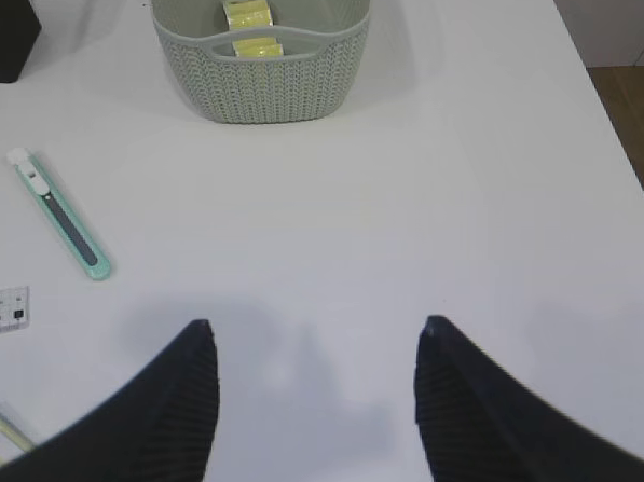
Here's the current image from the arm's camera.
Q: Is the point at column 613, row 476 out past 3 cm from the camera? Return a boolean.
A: True
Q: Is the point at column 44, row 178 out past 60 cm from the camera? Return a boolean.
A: False
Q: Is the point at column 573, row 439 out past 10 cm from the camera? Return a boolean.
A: False
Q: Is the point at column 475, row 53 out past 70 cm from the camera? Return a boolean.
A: False
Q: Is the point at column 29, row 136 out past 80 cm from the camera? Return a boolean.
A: False
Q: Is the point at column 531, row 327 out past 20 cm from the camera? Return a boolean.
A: True
